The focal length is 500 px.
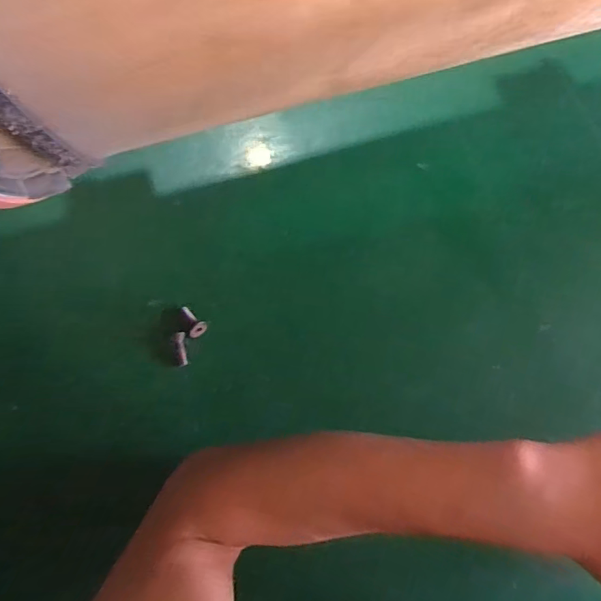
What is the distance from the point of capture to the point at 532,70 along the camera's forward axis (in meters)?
0.552

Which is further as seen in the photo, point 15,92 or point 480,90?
point 480,90

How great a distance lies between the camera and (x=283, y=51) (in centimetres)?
19.8

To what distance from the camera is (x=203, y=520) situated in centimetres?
31.3

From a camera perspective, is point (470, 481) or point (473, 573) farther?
point (473, 573)

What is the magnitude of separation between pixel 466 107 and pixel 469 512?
0.437 meters

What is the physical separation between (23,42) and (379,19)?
0.407 ft

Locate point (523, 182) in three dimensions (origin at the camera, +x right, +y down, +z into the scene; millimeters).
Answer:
(233, -123, 518)

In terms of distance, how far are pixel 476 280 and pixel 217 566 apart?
344mm

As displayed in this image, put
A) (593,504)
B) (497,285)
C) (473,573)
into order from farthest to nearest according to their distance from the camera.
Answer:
(497,285) > (473,573) > (593,504)

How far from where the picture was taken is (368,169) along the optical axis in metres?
0.542

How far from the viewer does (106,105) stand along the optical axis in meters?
0.200

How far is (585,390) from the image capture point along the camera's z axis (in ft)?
1.401

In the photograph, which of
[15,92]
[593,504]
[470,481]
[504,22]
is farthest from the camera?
[470,481]

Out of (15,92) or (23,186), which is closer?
(15,92)

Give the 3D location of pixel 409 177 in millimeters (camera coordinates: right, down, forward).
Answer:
(117, -133, 537)

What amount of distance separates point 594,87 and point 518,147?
0.463ft

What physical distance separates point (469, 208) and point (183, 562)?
0.415 metres

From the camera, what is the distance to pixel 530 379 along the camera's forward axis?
0.440m

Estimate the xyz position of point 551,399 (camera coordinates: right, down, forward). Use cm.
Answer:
(21.7, 8.6, 42.9)

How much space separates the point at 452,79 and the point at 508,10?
1.216 feet

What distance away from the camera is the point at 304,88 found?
9.08 inches

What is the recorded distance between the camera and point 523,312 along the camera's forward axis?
0.466 meters
